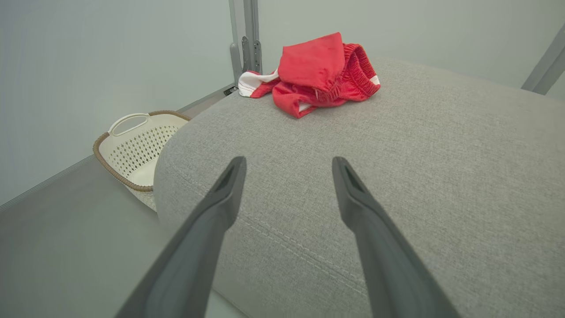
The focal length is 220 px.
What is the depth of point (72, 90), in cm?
52.6
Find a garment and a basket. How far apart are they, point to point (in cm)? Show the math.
Garment: at (324, 75), depth ≈ 25.4 cm
Basket: at (128, 149), depth ≈ 63.4 cm
Difference across the image ≈ 51.4 cm
Depth difference = 63.4 − 25.4 = 38.0 cm
Straight-line distance = √(difference across the image² + depth difference²) = √(51.4² + 38.0²) = 63.9 cm
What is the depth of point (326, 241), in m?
0.182
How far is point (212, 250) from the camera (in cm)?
7.0
